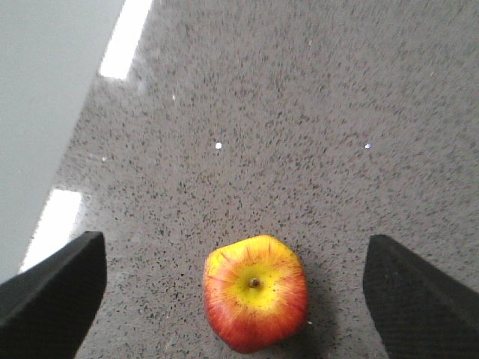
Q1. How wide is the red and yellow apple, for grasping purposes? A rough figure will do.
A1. I'd say 6 centimetres.

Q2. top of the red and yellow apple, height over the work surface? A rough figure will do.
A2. Its top is 6 centimetres up.

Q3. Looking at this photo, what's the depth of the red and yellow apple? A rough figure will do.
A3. It's about 22 centimetres away.

